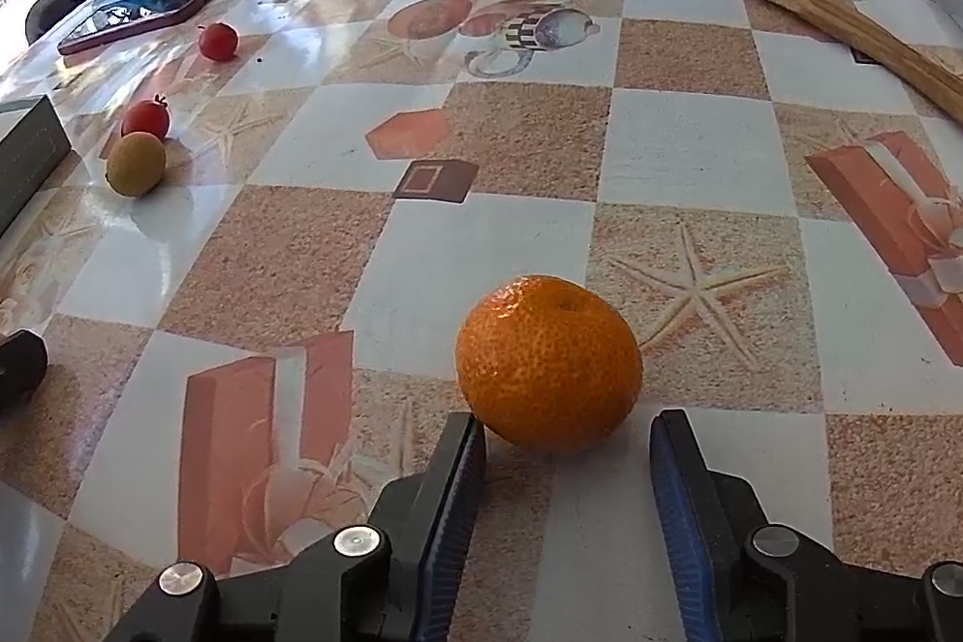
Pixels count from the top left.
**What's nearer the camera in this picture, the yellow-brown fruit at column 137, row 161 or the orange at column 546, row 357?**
The orange.

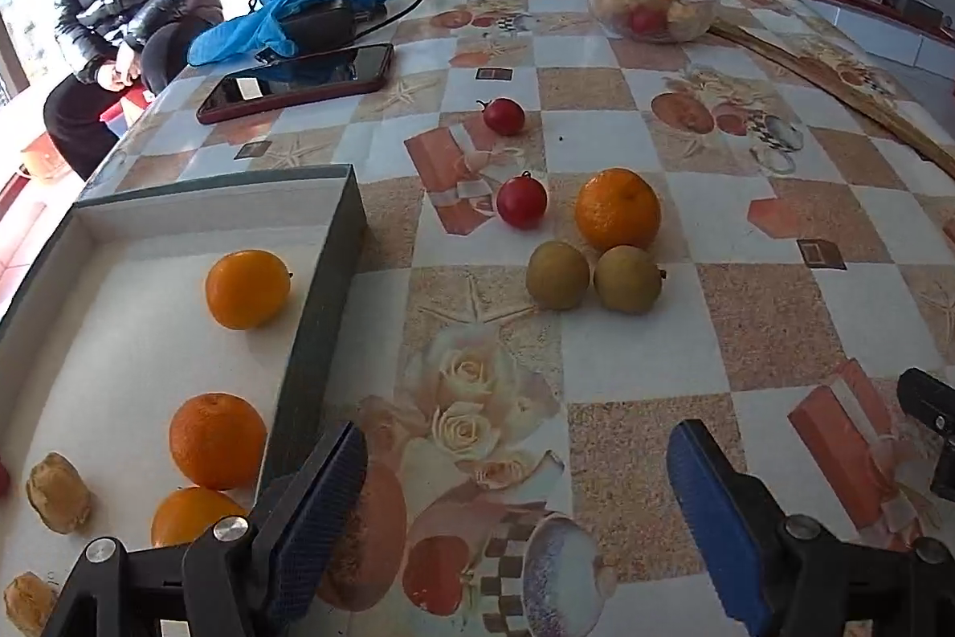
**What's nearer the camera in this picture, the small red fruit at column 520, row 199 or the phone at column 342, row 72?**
The small red fruit.

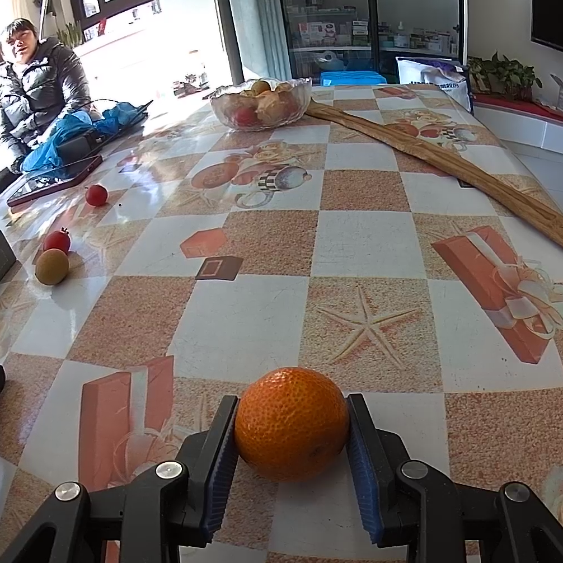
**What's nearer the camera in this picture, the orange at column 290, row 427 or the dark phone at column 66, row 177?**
The orange.

